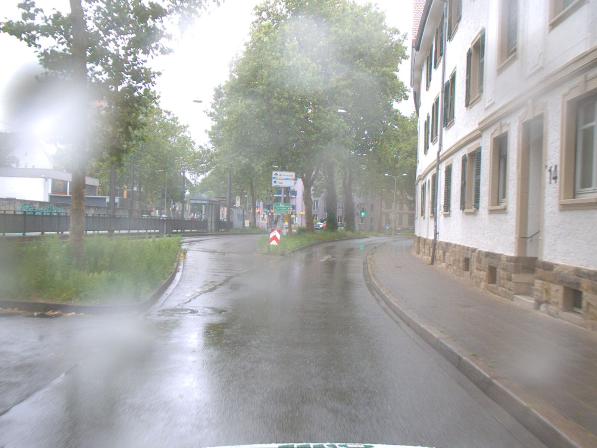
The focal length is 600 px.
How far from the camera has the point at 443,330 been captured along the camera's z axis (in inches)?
320

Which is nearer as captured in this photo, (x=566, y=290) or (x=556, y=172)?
(x=566, y=290)

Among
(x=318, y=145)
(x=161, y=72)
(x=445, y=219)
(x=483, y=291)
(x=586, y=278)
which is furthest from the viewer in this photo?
(x=318, y=145)

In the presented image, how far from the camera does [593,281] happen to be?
28.1ft

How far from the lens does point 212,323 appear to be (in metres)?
8.99

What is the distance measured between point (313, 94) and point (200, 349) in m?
36.3

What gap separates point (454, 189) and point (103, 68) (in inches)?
451

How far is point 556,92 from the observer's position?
1024 centimetres

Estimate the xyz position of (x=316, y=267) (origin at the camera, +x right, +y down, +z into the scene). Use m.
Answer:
(1.08, 2.43, 35.66)

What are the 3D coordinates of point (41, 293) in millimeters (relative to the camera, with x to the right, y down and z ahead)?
(-4246, 1096, 9956)

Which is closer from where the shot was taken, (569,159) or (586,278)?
(586,278)

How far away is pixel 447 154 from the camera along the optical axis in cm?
2116

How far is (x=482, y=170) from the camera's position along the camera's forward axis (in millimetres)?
14961

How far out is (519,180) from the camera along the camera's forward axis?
39.7ft

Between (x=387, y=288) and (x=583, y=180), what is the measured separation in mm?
5550

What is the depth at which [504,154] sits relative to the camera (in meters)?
13.8

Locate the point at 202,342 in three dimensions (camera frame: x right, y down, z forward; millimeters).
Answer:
(-1208, 1419, 7596)

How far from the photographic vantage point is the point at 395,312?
1066 centimetres

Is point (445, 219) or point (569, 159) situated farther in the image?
point (445, 219)

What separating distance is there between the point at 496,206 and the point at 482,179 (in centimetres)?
164

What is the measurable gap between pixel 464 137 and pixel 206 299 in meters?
9.87

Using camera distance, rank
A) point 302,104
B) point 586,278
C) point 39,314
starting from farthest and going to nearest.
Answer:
point 302,104 → point 39,314 → point 586,278

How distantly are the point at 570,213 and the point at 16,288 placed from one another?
904 cm
